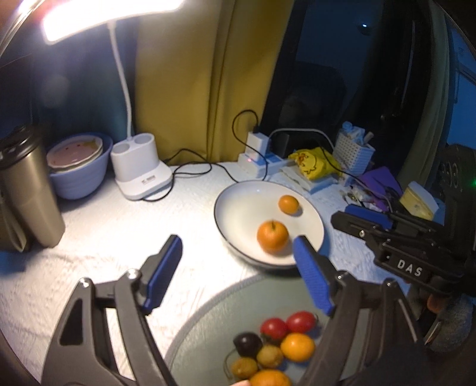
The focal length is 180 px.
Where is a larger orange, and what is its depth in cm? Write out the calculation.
Position in the image: (272, 236)
Endpoints: (256, 237), (288, 237)
Apparent size = 288 − 256 = 32 px
Physical size ≈ 4.4 cm
Depth = focal length × physical size ÷ apparent size = 180 × 4.4 ÷ 32 = 24.8 cm
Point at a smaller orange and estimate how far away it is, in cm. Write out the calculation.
Position in the image: (288, 204)
Endpoints: (283, 212), (294, 197)
Apparent size = √((294 − 283)² + (212 − 197)²) = 19 px
Physical size ≈ 3.2 cm
Depth = focal length × physical size ÷ apparent size = 180 × 3.2 ÷ 19 = 30.3 cm
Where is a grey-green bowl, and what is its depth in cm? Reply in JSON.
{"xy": [202, 332], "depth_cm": 14.6}
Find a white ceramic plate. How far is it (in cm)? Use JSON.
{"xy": [235, 205], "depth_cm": 30.1}
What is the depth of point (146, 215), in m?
0.26
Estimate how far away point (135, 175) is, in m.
0.30
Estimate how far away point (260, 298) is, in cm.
19.2
